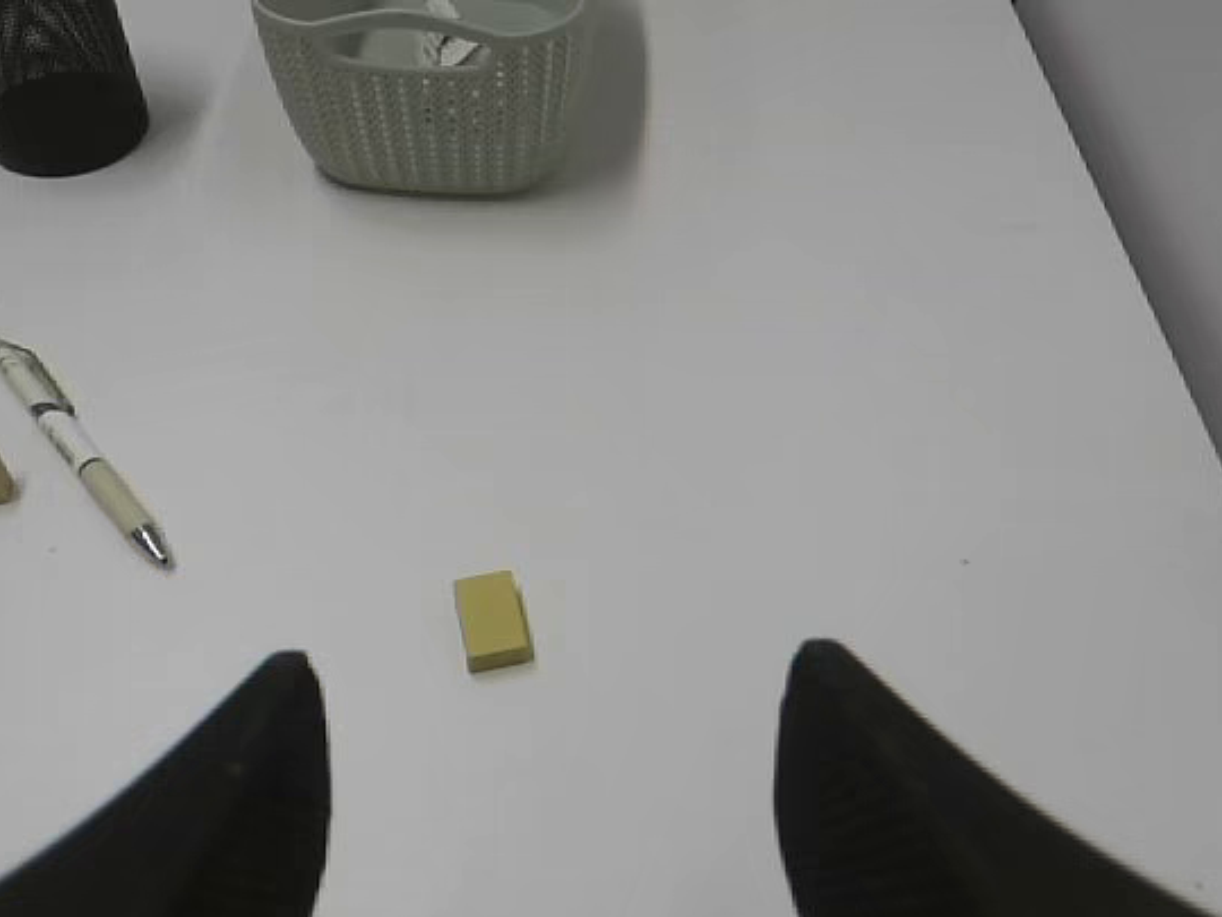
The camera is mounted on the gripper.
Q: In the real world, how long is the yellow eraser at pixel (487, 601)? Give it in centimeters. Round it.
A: 3
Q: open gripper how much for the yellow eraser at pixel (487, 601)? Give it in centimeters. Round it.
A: 2
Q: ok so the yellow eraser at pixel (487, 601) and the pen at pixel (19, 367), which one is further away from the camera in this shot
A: pen
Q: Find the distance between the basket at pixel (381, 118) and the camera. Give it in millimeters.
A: 486
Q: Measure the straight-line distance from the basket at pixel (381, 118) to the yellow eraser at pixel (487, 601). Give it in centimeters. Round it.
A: 23
